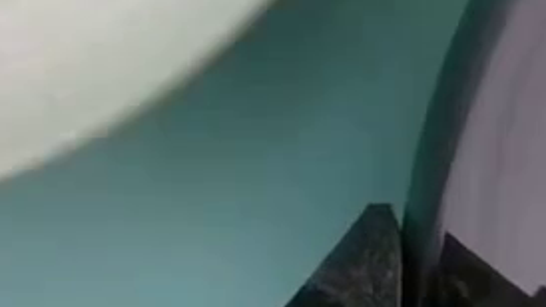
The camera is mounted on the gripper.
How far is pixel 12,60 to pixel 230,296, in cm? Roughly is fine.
about 7 cm

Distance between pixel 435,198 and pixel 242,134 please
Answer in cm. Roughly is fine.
about 5 cm

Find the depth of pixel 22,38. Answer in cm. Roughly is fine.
about 11 cm

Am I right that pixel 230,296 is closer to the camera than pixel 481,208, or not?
nope

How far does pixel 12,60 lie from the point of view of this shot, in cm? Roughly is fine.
about 10 cm

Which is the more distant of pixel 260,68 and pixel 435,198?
pixel 260,68

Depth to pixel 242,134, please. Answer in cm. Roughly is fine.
about 14 cm

